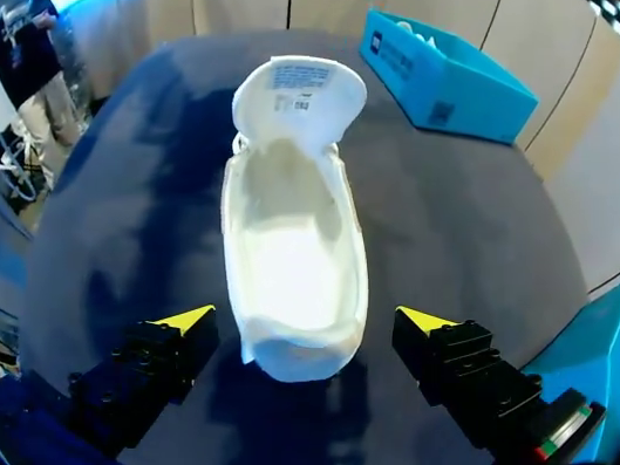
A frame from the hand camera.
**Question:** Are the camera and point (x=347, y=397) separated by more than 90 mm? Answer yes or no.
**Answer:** yes

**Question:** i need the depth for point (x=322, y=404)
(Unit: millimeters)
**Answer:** approx. 173 mm

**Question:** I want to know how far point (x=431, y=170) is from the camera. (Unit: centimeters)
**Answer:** approx. 32.0 cm

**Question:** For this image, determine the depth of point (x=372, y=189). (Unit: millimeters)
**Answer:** approx. 289 mm

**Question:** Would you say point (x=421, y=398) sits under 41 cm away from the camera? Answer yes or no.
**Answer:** yes

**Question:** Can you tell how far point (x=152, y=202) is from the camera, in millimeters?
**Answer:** approx. 251 mm

